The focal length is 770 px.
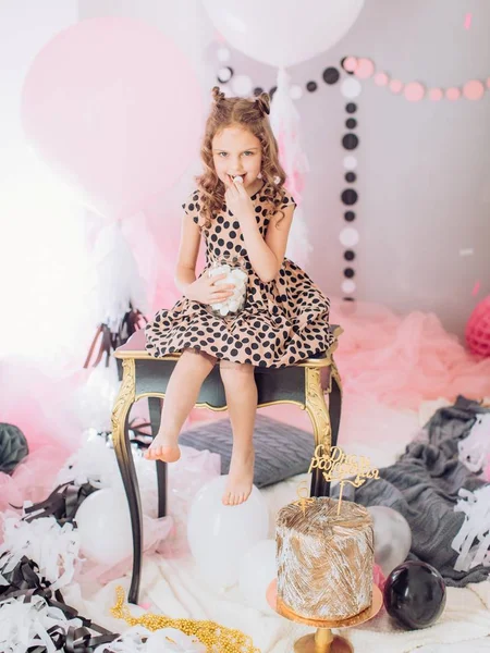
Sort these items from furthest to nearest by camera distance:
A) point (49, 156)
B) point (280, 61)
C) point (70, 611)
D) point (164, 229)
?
point (164, 229) → point (280, 61) → point (49, 156) → point (70, 611)

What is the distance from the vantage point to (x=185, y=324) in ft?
6.00

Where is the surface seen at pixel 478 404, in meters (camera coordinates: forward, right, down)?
(3.12, 0.95, 0.32)

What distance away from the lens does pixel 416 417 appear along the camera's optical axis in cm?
317

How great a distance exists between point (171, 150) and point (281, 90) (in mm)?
743

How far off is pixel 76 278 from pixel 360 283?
167 centimetres

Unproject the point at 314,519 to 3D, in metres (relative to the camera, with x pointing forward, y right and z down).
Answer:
(1.56, 0.14, 0.39)

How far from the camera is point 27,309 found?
9.95 feet

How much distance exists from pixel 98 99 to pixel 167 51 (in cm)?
31

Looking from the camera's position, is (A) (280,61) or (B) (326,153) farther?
(B) (326,153)

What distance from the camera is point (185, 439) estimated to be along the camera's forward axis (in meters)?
2.80

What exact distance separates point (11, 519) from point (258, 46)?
77.8 inches

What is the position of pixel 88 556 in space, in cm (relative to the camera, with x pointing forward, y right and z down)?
(202, -41, 61)

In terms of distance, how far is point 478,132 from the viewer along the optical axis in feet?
12.8

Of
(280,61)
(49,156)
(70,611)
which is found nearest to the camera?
(70,611)

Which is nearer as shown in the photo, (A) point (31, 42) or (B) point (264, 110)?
(B) point (264, 110)

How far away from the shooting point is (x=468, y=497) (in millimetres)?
2230

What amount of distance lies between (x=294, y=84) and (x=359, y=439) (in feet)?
6.52

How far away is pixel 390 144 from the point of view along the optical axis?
398 cm

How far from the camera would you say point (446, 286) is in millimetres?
4090

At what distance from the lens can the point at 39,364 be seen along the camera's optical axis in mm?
2799

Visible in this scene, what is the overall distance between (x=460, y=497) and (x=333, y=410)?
1.72 feet

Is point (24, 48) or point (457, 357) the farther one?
point (457, 357)
